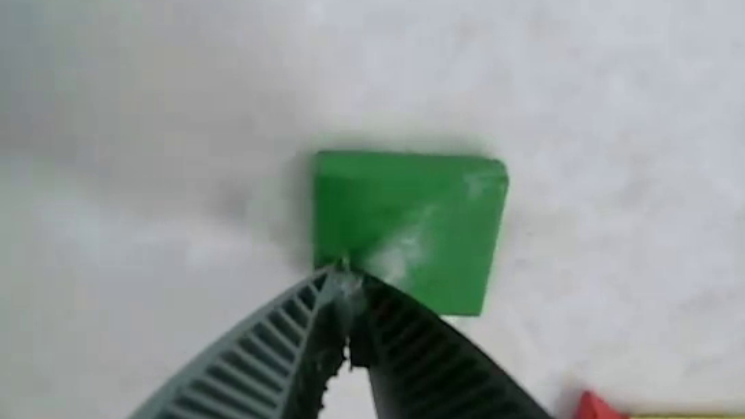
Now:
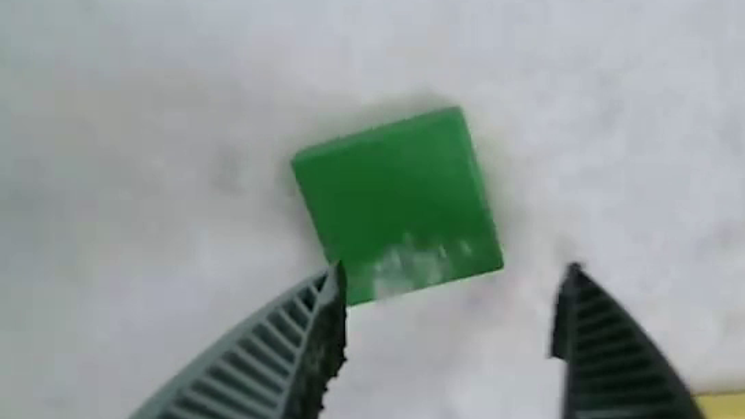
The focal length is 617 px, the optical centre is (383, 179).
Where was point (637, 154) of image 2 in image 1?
[652, 226]
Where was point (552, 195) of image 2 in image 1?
[562, 253]
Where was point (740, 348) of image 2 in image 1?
[696, 385]
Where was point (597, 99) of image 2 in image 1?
[627, 175]
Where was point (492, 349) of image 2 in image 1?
hidden
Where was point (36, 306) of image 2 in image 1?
[20, 301]
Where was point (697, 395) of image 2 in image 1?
[649, 415]
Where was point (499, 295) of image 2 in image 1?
[491, 328]
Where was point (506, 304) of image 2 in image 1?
[495, 336]
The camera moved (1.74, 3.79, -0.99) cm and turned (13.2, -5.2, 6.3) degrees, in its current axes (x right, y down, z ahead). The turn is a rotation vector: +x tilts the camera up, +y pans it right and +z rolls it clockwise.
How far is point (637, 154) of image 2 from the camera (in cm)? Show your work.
Same point in image 1: (652, 226)
Lens distortion: small
Corrected for the turn = (652, 226) rotated by (-13.2, 5.2, -6.3) degrees = (747, 343)
Parallax in y = 343 − 154 = 189 px
Pixels from centre = 343 − 179 = 164 px
Depth = (focal length × move down − pixels from centre × move ahead) ÷ parallax = (617 × 3.79 − 164 × (-0.99)) ÷ 189 = (2338.43 − (-162.36)) ÷ 189 = 2500.79 ÷ 189 = 13.2 cm
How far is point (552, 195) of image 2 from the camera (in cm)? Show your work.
Same point in image 1: (562, 253)
Lens distortion: small
Corrected for the turn = (562, 253) rotated by (-13.2, 5.2, -6.3) degrees = (652, 383)
Parallax in y = 383 − 195 = 188 px
Pixels from centre = 383 − 179 = 204 px
Depth = (focal length × move down − pixels from centre × move ahead) ÷ parallax = (617 × 3.79 − 204 × (-0.99)) ÷ 188 = (2338.43 − (-201.96)) ÷ 188 = 2540.39 ÷ 188 = 13.5 cm
